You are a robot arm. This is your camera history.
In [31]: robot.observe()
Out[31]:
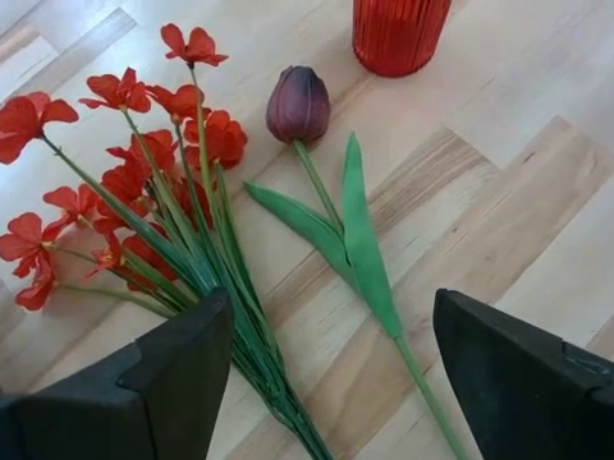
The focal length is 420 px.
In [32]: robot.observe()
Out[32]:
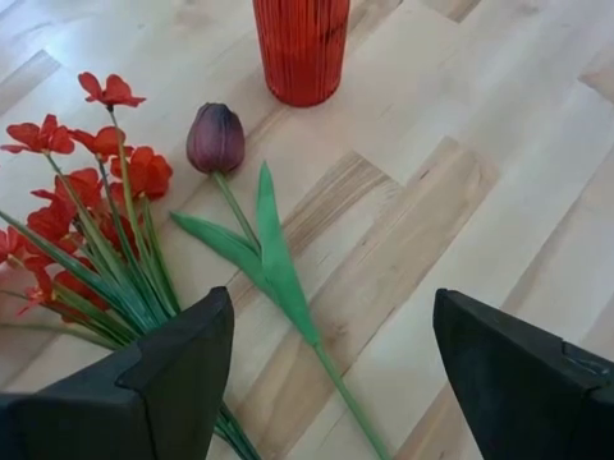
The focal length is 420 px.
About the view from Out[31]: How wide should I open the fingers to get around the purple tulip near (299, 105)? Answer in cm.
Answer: 3.4
